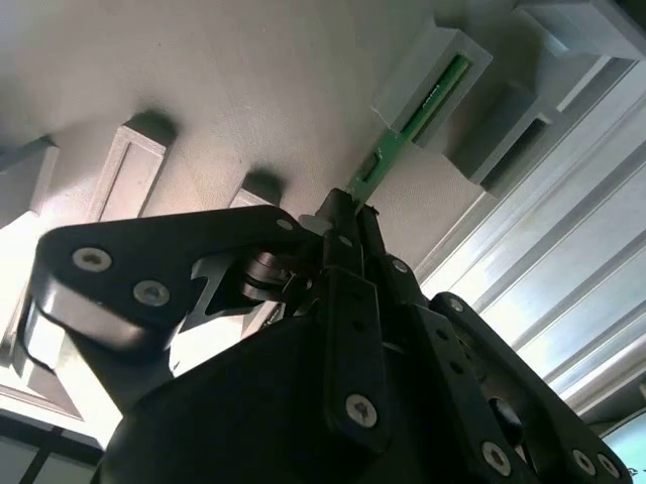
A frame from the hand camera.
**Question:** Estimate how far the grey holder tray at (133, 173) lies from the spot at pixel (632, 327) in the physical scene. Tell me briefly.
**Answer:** Straight line: 26.6 centimetres.

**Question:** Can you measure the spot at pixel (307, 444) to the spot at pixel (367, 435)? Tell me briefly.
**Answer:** Close to 1.0 centimetres.

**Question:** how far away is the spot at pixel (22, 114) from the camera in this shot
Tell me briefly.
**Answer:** Estimated at 14.8 centimetres.

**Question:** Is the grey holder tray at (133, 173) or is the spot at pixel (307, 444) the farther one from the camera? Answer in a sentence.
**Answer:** The grey holder tray at (133, 173) is the farther one.

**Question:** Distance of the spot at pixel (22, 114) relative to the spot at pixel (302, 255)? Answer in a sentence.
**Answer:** I get 12.2 centimetres.

